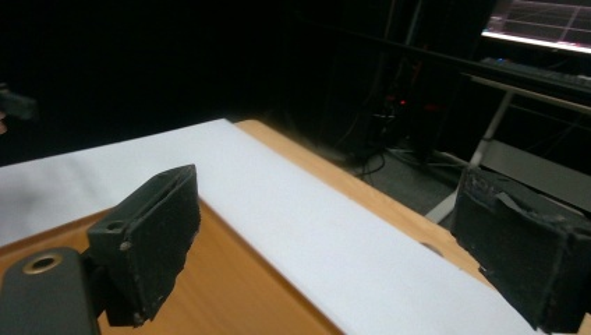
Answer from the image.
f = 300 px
The range from the camera to the lit screen at (535,21) is 1.40 meters.
Checking the point at (393,90) against the point at (190,64), the farther from the camera turns out to be the point at (393,90).
In this photo, of the point at (319,201) and the point at (524,150), the more distant one is the point at (524,150).
The point at (478,207) has a depth from the camera of 0.08 meters.
Between the point at (190,64) and the point at (319,201), the distance is 0.89 meters.
From the lens, the point at (487,23) is about 1.43 meters away.
